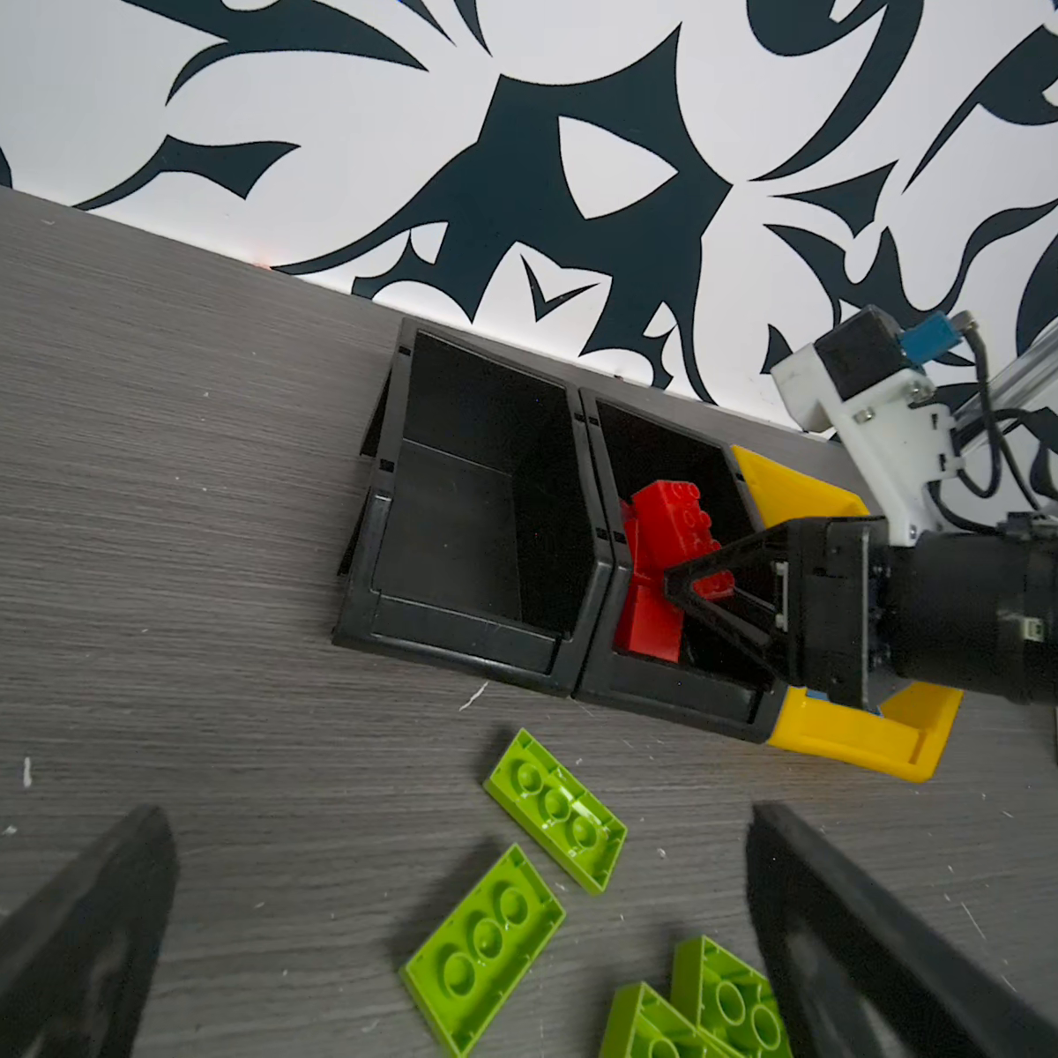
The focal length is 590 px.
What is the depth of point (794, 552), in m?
0.256
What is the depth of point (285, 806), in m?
0.240
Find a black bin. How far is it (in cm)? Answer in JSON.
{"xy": [480, 556], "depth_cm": 36.7}
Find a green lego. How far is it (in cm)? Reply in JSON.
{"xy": [533, 787], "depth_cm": 27.7}
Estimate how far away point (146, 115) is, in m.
0.437
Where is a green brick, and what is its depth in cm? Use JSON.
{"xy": [722, 994], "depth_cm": 24.2}
